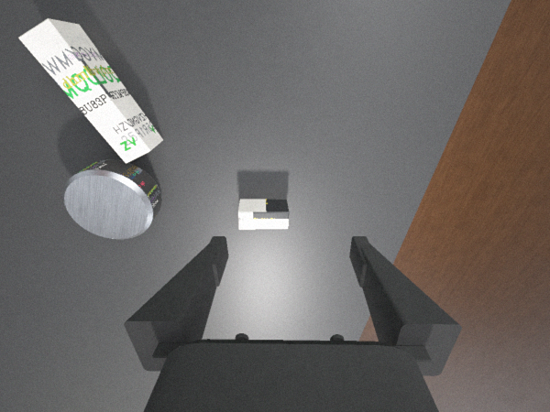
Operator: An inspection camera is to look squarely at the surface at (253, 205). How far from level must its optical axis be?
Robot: 0°
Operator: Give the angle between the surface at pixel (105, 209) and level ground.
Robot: 0°
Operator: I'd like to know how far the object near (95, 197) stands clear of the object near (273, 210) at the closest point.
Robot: 3.5 inches
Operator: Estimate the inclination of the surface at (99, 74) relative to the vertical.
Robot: 0°
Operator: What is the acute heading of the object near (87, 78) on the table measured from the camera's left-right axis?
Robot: 65°
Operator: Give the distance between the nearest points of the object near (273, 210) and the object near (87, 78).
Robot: 4.1 inches
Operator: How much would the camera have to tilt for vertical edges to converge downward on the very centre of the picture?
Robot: 32°
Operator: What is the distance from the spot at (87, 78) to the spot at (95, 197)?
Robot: 4.4 inches
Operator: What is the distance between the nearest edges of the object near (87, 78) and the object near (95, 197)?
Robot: 0.7 inches
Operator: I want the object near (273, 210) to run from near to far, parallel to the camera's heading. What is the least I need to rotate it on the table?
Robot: 83°
